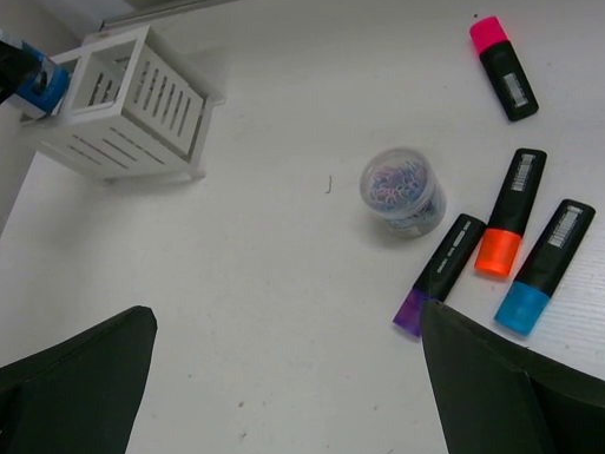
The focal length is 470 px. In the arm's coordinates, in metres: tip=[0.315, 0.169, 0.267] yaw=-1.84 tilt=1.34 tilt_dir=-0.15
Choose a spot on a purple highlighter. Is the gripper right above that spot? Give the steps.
Purple highlighter: at (448, 261)
Where the gripper would land: (452, 400)
Gap right in the picture ≈ 0.015 m
Gap up in the picture ≈ 0.102 m
Picture right, in the arm's axes = (cos(yaw), sin(yaw)) = (cos(-1.84), sin(-1.84)) = (-0.266, -0.964)
Picture up, in the arm's axes = (-sin(yaw), cos(yaw)) = (0.964, -0.266)
Move = gap right × picture right + gap up × picture up = 0.015 × (-0.266, -0.964) + 0.102 × (0.964, -0.266) = (0.094, -0.042) m
Goal = tip + move = (0.315, 0.169) + (0.094, -0.042) = (0.409, 0.127) m
Length of the move = √(0.094² + (-0.042)²) = 0.103 m
Lined up (within 0.02 m)? 0.103 ≥ 0.02, so no
